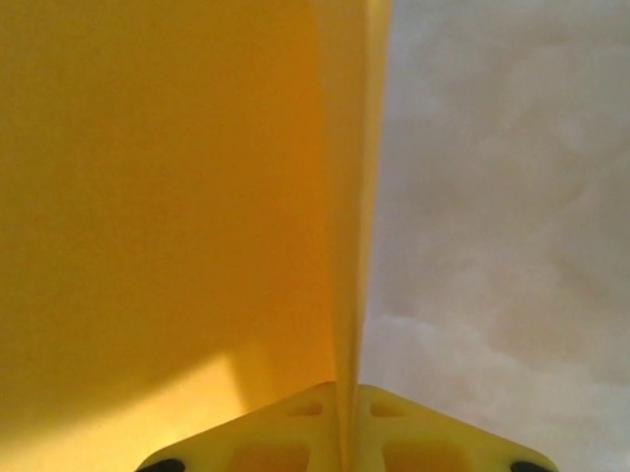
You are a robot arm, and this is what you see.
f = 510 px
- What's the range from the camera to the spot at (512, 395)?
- about 5.1 inches
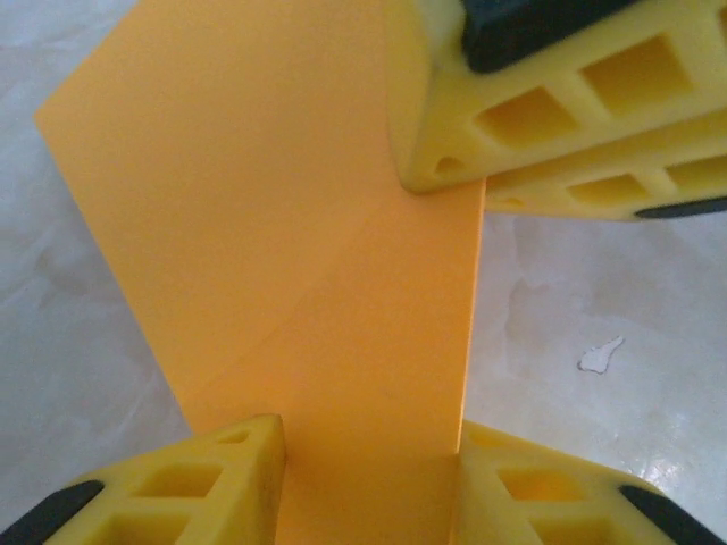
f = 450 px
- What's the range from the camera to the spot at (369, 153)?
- about 3.6 inches
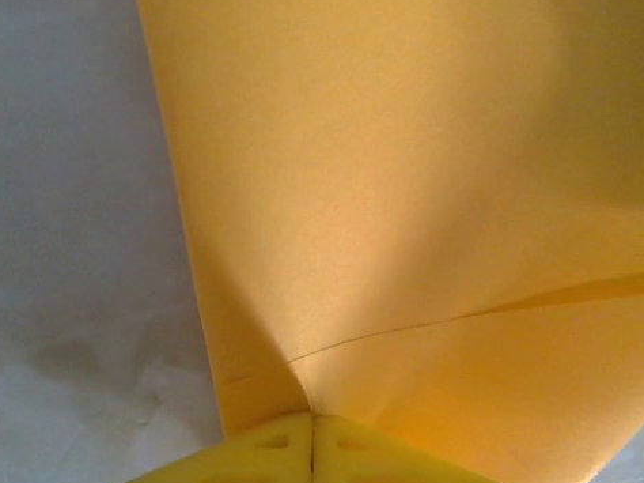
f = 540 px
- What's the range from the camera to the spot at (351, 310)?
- about 3.5 inches
